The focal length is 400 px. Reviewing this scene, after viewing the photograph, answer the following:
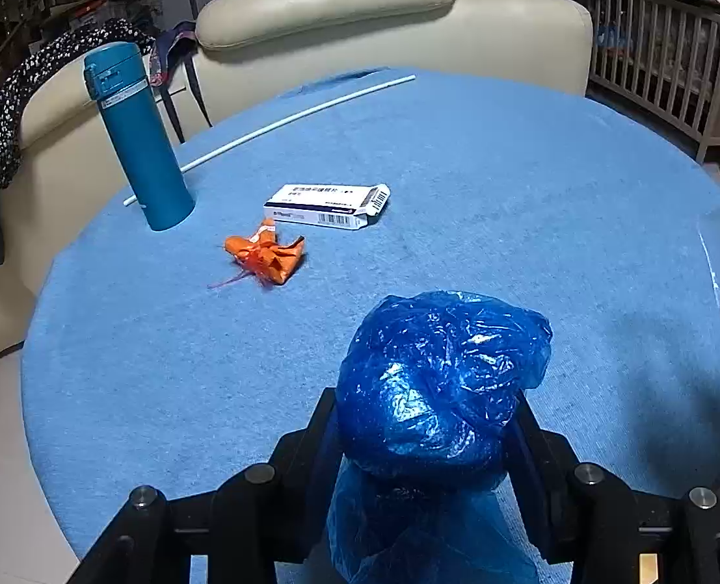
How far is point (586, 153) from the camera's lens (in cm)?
40.7

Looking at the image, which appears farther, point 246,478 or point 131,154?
point 131,154

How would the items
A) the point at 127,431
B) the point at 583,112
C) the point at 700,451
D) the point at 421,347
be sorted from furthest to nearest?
1. the point at 583,112
2. the point at 127,431
3. the point at 700,451
4. the point at 421,347

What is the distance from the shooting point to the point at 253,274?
339 millimetres

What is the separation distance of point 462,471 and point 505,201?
0.316m

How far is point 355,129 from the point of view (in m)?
0.535

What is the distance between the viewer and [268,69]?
0.697m

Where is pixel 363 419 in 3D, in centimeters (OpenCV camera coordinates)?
(0.0, 3.3, 10.0)

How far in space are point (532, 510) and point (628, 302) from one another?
243 millimetres

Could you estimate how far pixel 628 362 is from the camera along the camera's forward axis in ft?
0.701

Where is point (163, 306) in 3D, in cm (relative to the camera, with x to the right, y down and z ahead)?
(-17.9, 1.3, 33.1)

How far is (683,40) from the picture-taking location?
43.64 inches

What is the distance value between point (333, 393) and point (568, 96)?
2.253 ft

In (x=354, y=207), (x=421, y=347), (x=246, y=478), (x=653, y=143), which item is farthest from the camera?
(x=653, y=143)

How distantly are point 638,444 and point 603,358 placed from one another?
0.063 m

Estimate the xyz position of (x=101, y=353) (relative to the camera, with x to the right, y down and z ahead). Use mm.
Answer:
(-237, 53, 304)

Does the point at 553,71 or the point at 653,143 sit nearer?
the point at 653,143

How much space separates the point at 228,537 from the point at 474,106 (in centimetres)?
61.8

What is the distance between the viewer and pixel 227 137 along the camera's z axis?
60.9 centimetres

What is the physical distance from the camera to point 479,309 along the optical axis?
0.372 ft

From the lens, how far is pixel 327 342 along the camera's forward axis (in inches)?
10.74

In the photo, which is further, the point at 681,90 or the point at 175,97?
the point at 681,90

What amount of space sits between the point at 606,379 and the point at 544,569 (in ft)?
0.408
